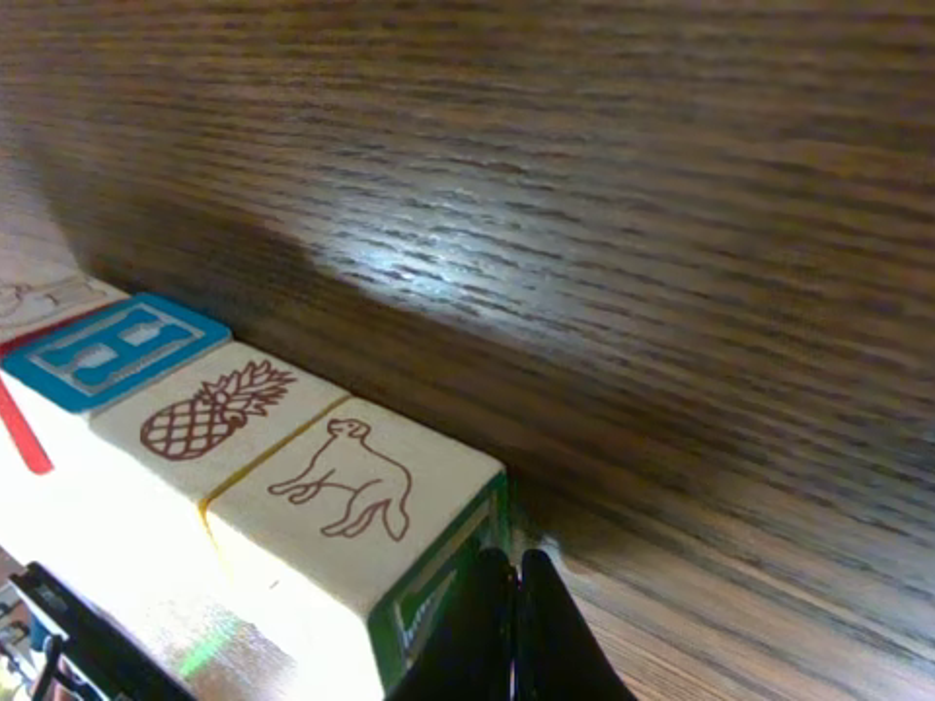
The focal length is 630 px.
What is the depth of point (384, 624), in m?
0.073
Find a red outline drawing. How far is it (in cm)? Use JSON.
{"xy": [361, 470], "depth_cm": 8.9}
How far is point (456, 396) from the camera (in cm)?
9.1
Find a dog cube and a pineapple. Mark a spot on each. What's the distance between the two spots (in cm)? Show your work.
Dog cube: at (351, 524), depth ≈ 8.0 cm
Pineapple: at (191, 425), depth ≈ 9.6 cm
Offset across the image ≈ 3.0 cm
Depth offset = 9.6 - 8.0 = 1.6 cm
Straight-line distance = sqrt(offset across the image^2 + depth offset^2) = sqrt(3.0^2 + 1.6^2) = 3.4 cm
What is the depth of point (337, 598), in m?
0.072
